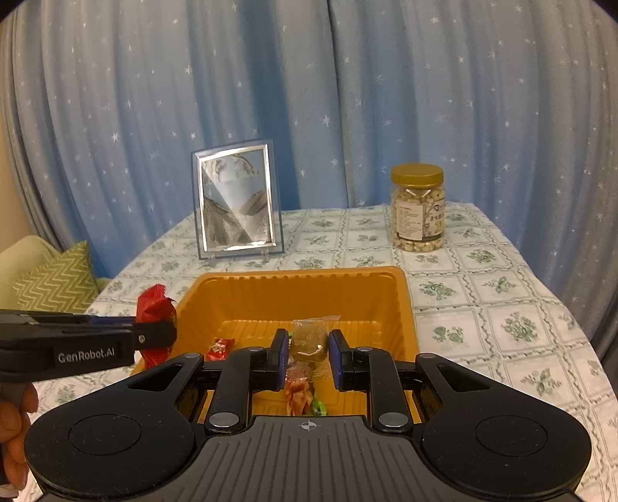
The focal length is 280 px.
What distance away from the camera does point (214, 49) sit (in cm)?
57.3

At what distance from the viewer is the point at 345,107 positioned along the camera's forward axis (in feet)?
2.008

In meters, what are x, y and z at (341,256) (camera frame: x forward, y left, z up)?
(0.507, -0.059, 0.018)

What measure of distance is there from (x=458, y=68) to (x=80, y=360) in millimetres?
789

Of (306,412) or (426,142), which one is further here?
(426,142)

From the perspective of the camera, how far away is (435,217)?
450 mm

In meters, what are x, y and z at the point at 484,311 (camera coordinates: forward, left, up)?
(0.328, -0.233, -0.059)

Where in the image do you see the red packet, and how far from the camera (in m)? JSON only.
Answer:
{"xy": [157, 305], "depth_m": 0.177}

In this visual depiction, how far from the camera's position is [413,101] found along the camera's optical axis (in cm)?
60.1

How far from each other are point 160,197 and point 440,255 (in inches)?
33.02

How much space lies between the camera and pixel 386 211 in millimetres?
670

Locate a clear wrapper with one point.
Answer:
(309, 342)

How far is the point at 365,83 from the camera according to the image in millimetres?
581

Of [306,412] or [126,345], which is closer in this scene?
[126,345]

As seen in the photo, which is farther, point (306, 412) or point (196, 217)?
point (196, 217)

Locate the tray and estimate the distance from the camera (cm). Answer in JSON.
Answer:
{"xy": [301, 275], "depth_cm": 35.5}

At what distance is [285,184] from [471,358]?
0.626m

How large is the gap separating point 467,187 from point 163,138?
871mm

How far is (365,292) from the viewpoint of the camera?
345 millimetres

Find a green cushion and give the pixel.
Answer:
[58, 282]

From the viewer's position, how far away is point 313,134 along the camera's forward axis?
64.2 cm
